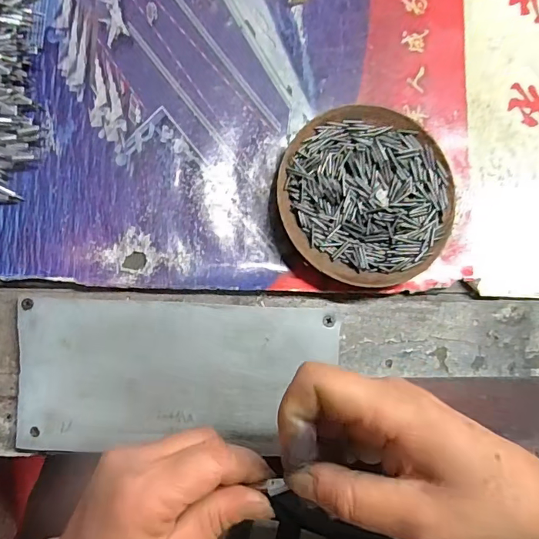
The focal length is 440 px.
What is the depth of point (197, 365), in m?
0.28
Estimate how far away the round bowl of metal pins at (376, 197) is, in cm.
29.4
